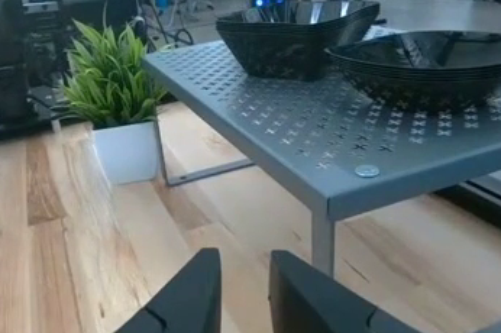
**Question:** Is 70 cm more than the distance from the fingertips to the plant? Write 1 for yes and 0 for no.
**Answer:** 1

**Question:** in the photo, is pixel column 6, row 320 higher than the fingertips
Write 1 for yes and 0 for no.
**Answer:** 0

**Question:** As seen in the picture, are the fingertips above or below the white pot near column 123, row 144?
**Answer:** below

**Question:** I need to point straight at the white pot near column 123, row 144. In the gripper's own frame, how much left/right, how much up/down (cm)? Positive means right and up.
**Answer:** [-9, -7]

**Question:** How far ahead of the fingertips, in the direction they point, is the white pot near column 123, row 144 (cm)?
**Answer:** 38

